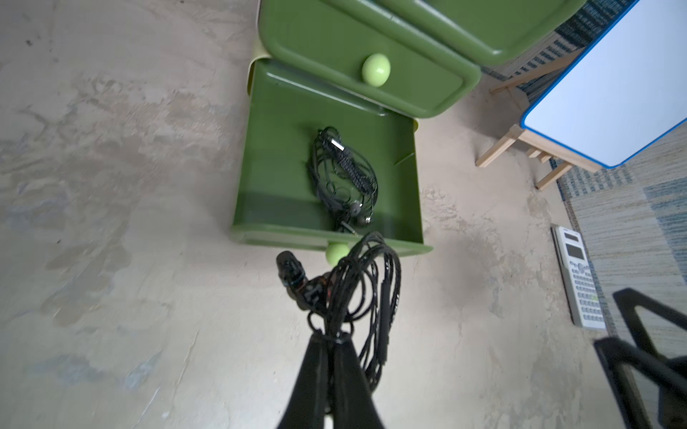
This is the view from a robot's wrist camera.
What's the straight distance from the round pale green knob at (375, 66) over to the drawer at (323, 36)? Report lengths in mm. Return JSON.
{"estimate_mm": 45}
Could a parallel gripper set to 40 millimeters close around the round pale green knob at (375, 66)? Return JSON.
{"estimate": true}
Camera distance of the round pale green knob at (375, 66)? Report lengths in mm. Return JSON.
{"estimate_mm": 190}
